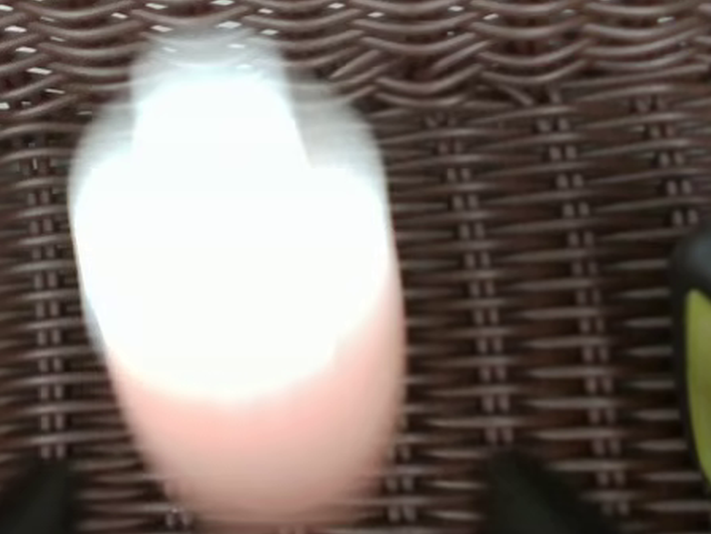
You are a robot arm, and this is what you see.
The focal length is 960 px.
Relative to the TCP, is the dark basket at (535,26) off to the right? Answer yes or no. Yes.
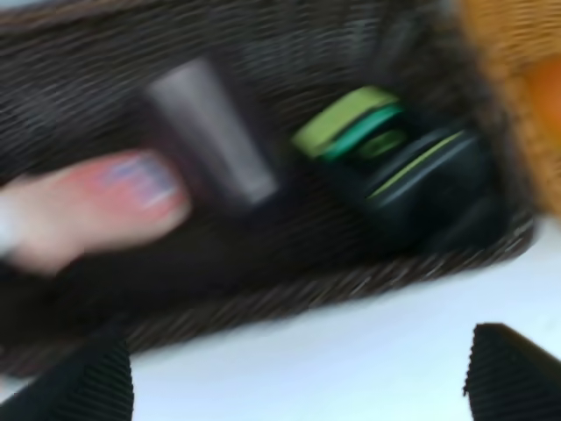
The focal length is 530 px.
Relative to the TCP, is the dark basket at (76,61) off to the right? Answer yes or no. No.
